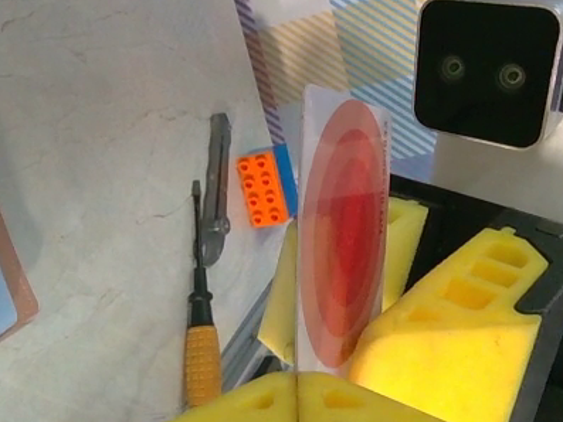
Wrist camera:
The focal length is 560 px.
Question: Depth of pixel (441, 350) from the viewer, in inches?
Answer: 4 in

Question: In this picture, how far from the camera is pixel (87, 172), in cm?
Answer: 31 cm

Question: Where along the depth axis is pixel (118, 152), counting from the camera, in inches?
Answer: 13 in

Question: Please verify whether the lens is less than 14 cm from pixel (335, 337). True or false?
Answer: true

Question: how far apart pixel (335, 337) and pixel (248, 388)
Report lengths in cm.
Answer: 3 cm

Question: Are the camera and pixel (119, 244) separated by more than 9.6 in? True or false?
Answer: true

